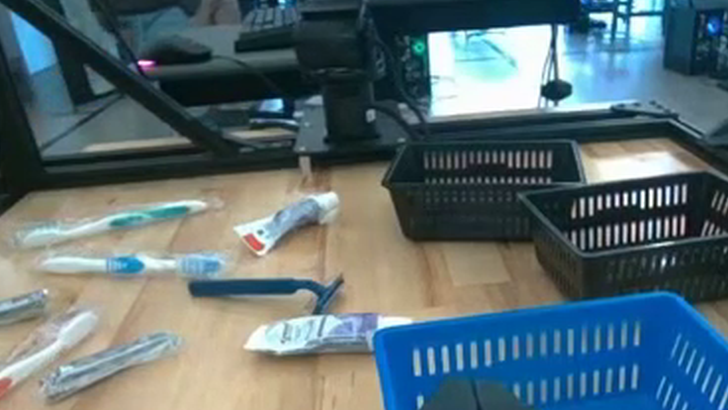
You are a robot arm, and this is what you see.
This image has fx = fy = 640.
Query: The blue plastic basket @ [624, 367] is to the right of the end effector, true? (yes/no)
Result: yes
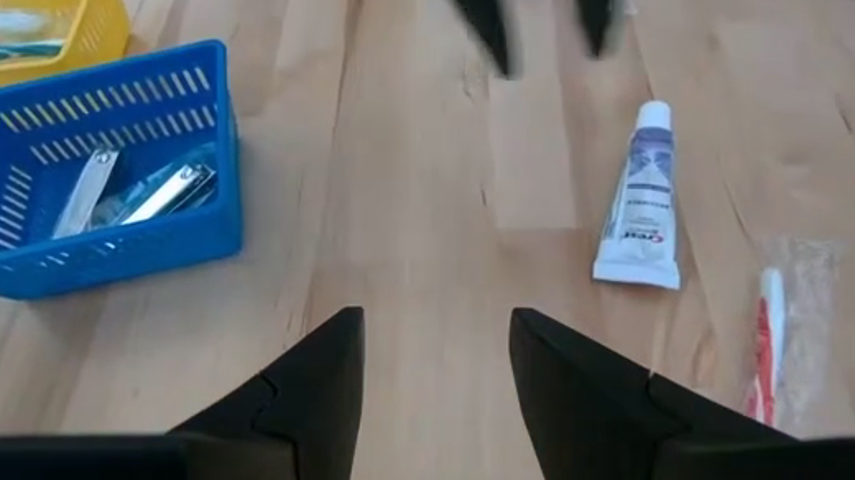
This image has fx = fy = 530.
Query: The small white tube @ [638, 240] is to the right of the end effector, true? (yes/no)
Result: yes
